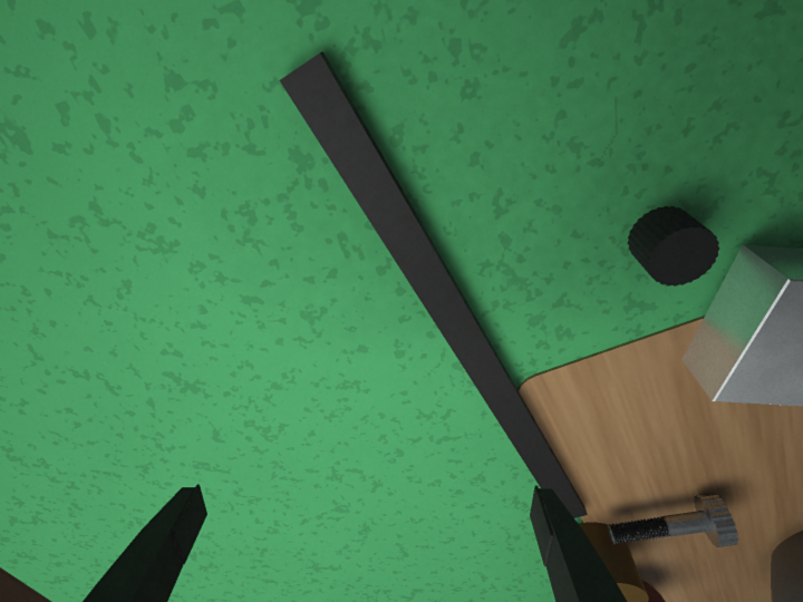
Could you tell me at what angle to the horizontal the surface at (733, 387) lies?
about 0°
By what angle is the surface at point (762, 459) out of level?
about 0°
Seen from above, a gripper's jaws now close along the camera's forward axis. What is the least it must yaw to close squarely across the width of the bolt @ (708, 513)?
about 18°
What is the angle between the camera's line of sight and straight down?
about 34°
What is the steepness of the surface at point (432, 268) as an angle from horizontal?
about 0°
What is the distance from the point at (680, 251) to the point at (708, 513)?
about 0.16 metres
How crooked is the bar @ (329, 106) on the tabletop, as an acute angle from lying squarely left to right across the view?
about 61°
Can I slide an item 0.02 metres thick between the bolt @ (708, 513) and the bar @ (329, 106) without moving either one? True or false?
false
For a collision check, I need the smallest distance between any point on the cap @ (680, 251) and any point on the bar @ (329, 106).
about 0.06 metres
